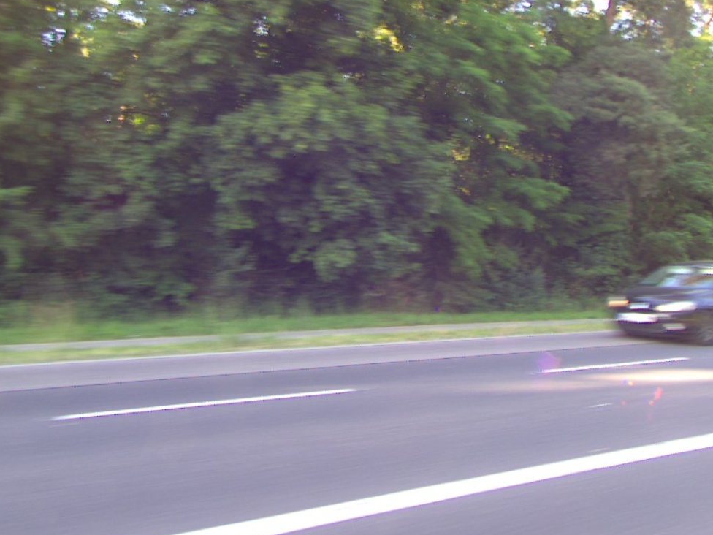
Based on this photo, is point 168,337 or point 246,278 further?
point 246,278

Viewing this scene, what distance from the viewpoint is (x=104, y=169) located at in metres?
15.6

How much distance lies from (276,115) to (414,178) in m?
4.09

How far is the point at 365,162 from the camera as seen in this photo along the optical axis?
15.7 metres

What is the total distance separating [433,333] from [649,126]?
1273 cm

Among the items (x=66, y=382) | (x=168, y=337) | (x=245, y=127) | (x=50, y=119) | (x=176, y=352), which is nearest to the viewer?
(x=66, y=382)

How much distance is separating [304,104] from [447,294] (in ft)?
27.4

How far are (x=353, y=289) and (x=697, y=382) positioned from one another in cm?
1174

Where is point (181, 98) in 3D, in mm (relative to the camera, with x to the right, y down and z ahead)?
(-4352, -4018, 17432)

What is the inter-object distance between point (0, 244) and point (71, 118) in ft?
10.4

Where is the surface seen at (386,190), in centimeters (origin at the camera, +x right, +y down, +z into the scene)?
(66, -174, 1692)

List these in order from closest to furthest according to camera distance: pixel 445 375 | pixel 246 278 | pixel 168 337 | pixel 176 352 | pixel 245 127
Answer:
pixel 445 375, pixel 176 352, pixel 168 337, pixel 245 127, pixel 246 278

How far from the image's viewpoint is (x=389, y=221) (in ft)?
57.5

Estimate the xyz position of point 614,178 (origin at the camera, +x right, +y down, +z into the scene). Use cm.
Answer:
(864, -287, 2498)

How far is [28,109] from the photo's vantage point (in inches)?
582

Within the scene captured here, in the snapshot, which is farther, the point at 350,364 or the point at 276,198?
the point at 276,198

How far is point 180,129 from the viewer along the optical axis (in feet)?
48.9

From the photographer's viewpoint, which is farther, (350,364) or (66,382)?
(350,364)

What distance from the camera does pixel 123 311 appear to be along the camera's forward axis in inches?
604

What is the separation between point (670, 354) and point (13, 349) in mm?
9784

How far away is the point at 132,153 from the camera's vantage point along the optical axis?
15.5 meters

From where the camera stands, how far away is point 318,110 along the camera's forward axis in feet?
46.3

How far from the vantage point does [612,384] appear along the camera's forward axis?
876cm
